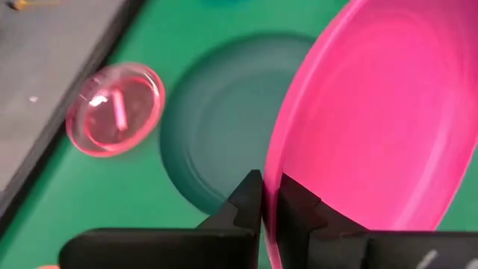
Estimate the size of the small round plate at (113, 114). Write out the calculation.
Real size ≈ 16.3 cm
Edges: (89, 154), (144, 66)
Size in pixels = √((144 − 89)² + (154 − 66)²) = 104 px
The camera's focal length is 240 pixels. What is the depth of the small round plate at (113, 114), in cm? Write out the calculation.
Distance from the camera = focal length × real size / size in pixels = 240 × 16.3 / 104 = 37.6 cm
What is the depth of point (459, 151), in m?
0.17
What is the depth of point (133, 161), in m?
0.34
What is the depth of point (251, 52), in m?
0.33
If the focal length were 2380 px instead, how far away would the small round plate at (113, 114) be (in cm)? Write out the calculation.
Distance from the camera = focal length × real size / size in pixels = 2380 × 16.3 / 104 = 373.0 cm
